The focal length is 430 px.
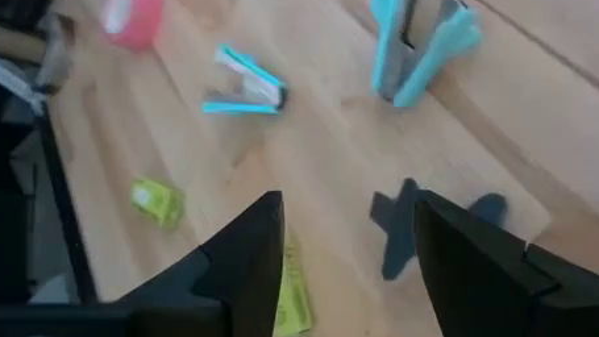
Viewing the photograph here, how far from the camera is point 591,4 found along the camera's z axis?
0.15 meters

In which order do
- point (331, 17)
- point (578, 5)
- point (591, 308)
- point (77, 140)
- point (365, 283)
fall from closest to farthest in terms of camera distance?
point (591, 308)
point (578, 5)
point (365, 283)
point (331, 17)
point (77, 140)

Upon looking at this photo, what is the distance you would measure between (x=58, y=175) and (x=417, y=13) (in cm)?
41.7

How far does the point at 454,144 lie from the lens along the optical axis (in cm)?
18.3

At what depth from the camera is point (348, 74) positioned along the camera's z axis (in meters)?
0.22

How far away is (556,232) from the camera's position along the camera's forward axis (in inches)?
6.11

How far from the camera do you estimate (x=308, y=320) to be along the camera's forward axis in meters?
0.22

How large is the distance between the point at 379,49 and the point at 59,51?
0.41m

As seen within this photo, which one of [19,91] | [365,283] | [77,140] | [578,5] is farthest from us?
[19,91]

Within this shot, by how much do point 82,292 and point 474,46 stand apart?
38.3 cm

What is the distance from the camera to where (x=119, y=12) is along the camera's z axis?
373mm

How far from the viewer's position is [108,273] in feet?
1.23

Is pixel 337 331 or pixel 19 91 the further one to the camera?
pixel 19 91

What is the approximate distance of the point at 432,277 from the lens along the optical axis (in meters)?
0.10

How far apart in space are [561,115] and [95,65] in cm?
42.2

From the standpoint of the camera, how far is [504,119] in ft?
0.56

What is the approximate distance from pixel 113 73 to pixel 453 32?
0.34 metres

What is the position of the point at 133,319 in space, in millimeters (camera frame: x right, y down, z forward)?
(-14, 13, 37)

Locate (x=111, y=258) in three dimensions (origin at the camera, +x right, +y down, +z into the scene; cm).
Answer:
(-15.9, 7.6, 37.4)

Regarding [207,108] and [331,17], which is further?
[207,108]

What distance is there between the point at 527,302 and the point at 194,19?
31.6 cm

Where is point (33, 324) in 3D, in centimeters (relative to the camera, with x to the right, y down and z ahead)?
(-2.2, 1.3, 3.6)

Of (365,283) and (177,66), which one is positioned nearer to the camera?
(365,283)
